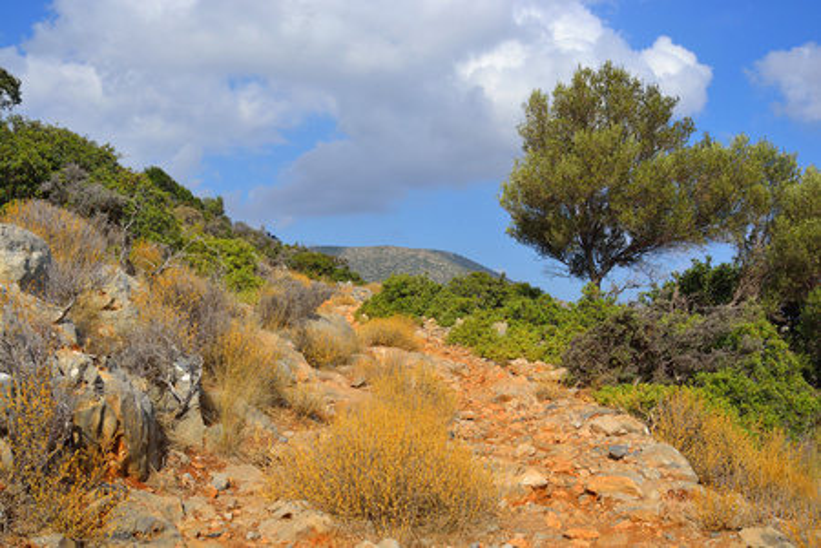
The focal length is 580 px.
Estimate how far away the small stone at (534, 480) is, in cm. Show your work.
Edge pixels: (517, 477), (548, 482)
Actual size: about 30.0 cm
Size in the image = sqrt((548 - 517)^2 + (482 - 477)^2) = 31 px
Depth = focal length * actual size / size in the image = 580 * 30.0 / 31 = 561.3 cm
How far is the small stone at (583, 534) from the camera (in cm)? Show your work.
Edge pixels: (564, 532), (599, 535)
Actual size: about 29.1 cm
Size in the image = sqrt((599 - 564)^2 + (535 - 532)^2) = 35 px
Depth = focal length * actual size / size in the image = 580 * 29.1 / 35 = 482.2 cm
